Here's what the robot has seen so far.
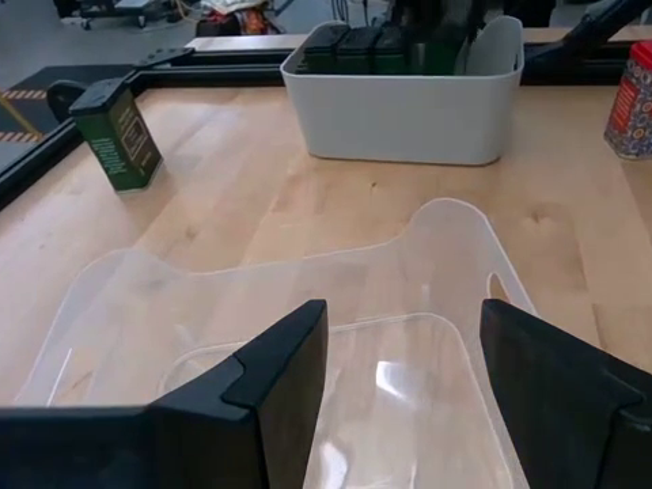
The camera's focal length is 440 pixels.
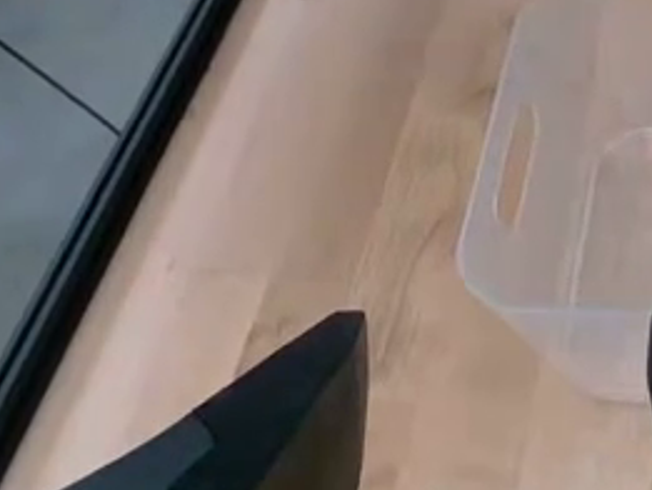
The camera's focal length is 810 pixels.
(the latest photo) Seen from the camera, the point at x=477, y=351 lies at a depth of 0.317 m.
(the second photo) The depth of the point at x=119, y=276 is 0.450 m.
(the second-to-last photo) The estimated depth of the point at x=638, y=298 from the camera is 0.250 m.
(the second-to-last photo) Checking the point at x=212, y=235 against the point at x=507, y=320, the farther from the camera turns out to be the point at x=212, y=235.
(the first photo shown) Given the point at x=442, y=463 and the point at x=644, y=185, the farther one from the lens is the point at x=644, y=185.
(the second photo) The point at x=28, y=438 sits 0.416 m from the camera.
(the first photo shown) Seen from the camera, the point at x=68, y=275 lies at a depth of 0.343 m.
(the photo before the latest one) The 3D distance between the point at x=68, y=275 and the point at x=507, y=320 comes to 0.343 m.
